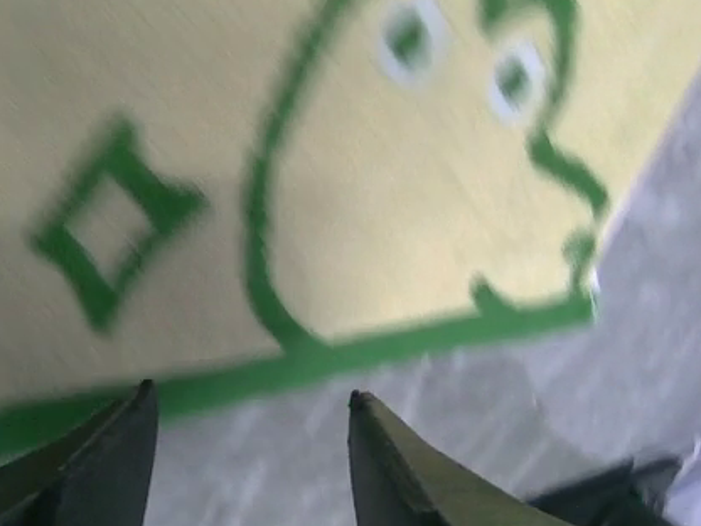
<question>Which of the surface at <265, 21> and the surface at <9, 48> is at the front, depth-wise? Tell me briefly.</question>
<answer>The surface at <9, 48> is closer to the camera.</answer>
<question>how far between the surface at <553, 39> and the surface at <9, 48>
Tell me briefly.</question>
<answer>Straight line: 0.142 m.</answer>
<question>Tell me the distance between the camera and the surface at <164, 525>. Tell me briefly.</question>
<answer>Somewhere near 0.192 m.</answer>
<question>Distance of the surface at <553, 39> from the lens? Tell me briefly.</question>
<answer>The surface at <553, 39> sits about 0.192 m away.</answer>
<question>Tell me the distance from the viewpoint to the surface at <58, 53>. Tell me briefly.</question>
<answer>It's roughly 0.116 m from the lens.</answer>
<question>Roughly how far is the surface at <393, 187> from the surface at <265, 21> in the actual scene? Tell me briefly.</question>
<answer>Around 0.060 m.</answer>
